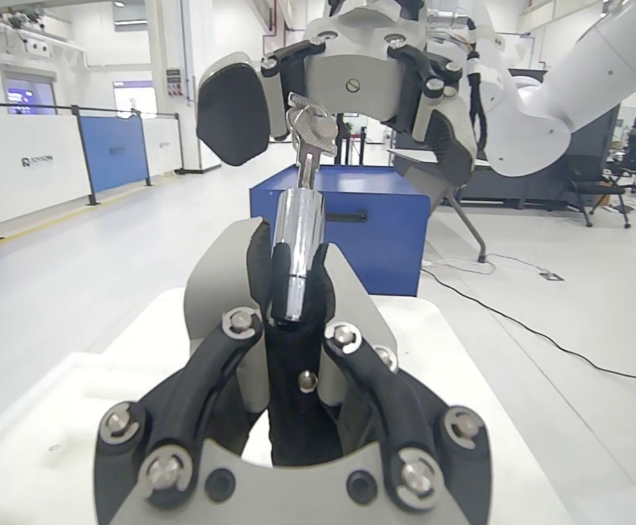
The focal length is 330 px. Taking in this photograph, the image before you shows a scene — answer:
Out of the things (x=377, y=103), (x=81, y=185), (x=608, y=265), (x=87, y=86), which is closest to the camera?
(x=377, y=103)

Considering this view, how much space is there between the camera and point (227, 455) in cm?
6.4

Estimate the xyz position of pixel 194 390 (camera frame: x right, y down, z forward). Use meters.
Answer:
(-0.028, 0.029, 0.075)

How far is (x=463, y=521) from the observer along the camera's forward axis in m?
0.057

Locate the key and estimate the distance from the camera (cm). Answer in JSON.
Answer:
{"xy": [311, 132], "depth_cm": 14.3}

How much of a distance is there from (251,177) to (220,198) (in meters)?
1.330

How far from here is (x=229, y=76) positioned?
170mm

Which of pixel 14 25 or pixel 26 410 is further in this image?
pixel 14 25

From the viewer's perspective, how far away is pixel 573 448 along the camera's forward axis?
1.106 m

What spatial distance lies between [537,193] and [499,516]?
4.522 meters

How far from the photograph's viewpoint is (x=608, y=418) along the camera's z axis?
4.036 ft

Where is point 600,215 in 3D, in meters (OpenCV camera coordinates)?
(3.332, -0.549, 3.983)

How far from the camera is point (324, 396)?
94 mm

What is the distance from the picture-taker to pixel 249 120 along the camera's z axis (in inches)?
7.65

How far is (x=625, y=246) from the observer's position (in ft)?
9.954

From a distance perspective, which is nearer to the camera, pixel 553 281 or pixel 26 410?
pixel 26 410

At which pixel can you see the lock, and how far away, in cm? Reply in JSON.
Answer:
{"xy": [299, 220], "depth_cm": 12.4}

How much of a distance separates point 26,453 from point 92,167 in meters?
4.604

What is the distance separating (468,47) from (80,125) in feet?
15.531
